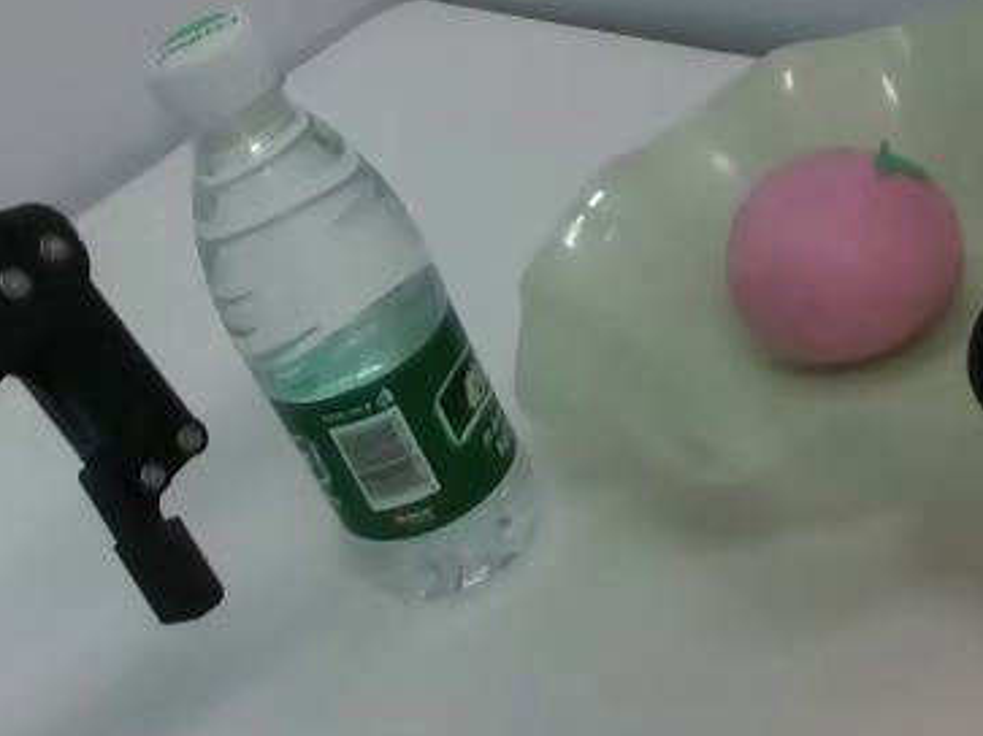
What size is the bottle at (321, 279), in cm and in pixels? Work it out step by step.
Real span ~ 17.9 cm
Endpoints: (179, 30), (491, 575)
Span in pixels = sqrt((491 - 179)**2 + (575 - 30)**2) = 628 px
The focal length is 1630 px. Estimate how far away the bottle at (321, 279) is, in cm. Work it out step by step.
Depth = focal length * real span / span in pixels = 1630 * 17.9 / 628 = 46.5 cm
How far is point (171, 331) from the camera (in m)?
0.711
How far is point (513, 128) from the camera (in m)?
0.721
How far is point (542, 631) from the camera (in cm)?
45.9
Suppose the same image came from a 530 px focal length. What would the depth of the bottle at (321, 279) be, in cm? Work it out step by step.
Depth = focal length * real span / span in pixels = 530 * 17.9 / 628 = 15.1 cm
